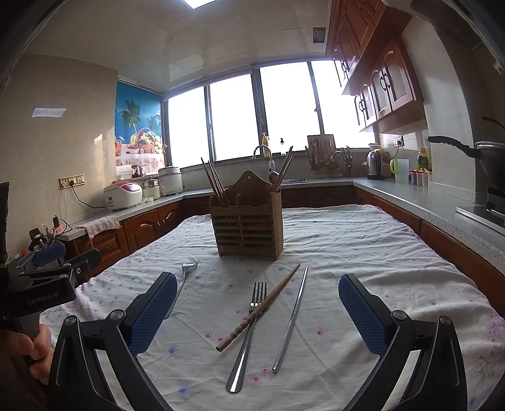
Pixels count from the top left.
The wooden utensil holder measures 16 centimeters across.
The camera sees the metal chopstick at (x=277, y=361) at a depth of 16 centimeters.
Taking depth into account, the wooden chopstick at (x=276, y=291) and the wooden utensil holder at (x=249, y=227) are 16 centimeters apart.
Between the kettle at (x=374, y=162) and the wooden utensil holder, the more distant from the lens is the kettle.
